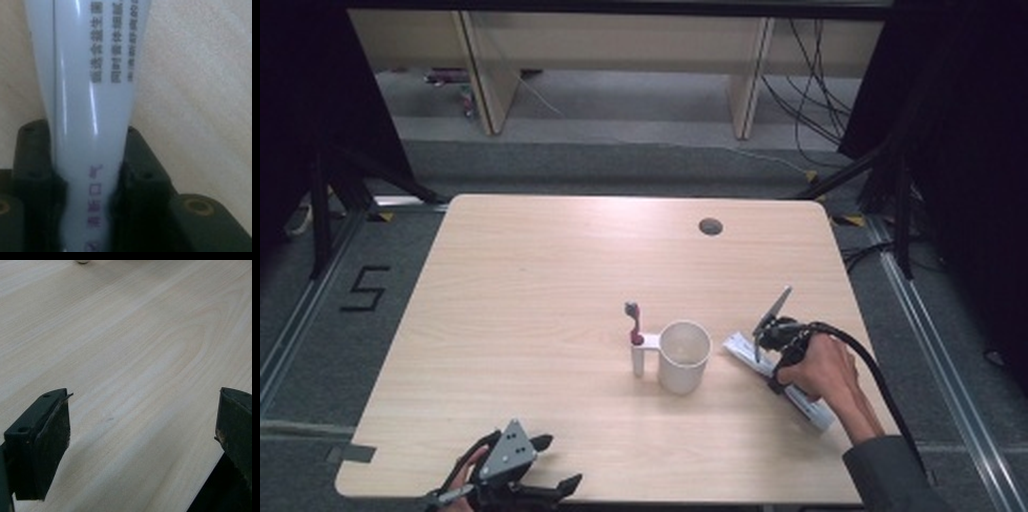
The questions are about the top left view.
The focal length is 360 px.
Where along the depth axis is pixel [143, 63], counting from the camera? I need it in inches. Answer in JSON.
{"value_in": 4.4}
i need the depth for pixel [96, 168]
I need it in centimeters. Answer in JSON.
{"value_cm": 7.5}
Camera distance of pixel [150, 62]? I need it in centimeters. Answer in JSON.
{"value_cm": 11.1}
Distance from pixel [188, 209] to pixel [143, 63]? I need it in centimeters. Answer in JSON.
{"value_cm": 5.1}
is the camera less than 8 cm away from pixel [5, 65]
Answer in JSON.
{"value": false}
